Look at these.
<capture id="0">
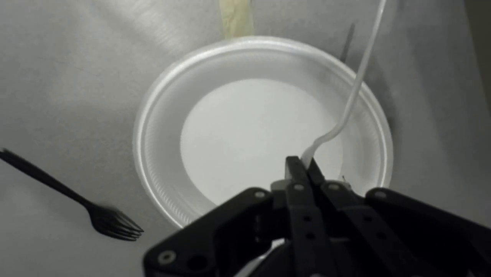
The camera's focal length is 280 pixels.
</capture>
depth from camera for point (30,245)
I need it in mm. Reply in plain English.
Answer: The depth is 382 mm.
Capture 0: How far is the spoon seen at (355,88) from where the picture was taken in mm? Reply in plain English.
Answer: It's roughly 205 mm from the lens.
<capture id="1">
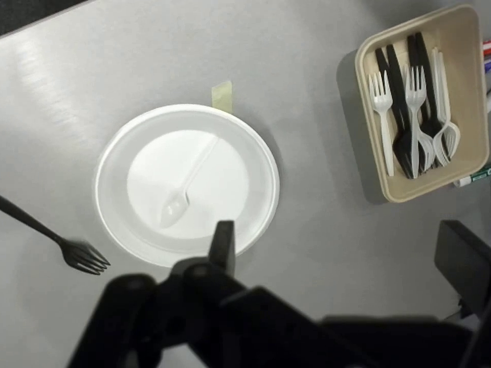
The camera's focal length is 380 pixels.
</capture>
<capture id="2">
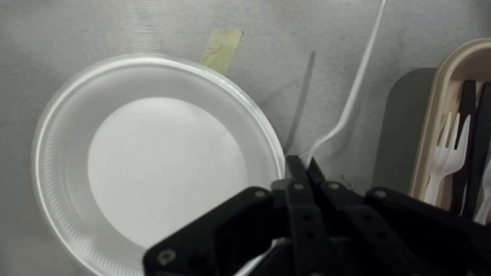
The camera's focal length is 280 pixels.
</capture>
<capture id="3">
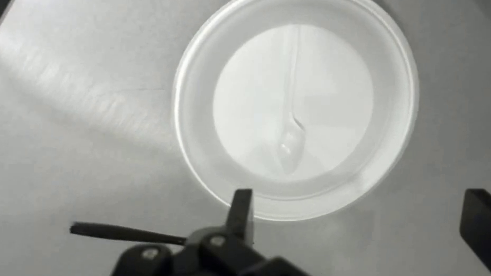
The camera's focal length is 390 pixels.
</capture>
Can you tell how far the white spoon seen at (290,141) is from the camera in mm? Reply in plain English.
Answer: 371 mm or so.
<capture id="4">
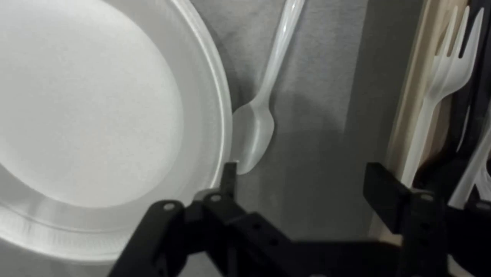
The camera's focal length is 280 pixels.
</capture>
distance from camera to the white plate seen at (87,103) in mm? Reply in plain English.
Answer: Approximately 192 mm.
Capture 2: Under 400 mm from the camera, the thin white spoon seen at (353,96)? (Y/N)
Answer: Y.
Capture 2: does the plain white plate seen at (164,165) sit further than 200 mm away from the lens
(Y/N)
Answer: Y.
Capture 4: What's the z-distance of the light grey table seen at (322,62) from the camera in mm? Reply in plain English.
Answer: 179 mm or so.
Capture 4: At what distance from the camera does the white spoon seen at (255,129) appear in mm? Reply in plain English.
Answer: Around 195 mm.
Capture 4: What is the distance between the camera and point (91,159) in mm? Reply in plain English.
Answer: 204 mm from the camera.
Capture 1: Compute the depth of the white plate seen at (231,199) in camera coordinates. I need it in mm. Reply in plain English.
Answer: Close to 497 mm.
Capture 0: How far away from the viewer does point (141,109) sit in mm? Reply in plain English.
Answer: I'd say 249 mm.
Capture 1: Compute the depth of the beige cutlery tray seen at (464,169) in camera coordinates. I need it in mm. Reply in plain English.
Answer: Approximately 490 mm.
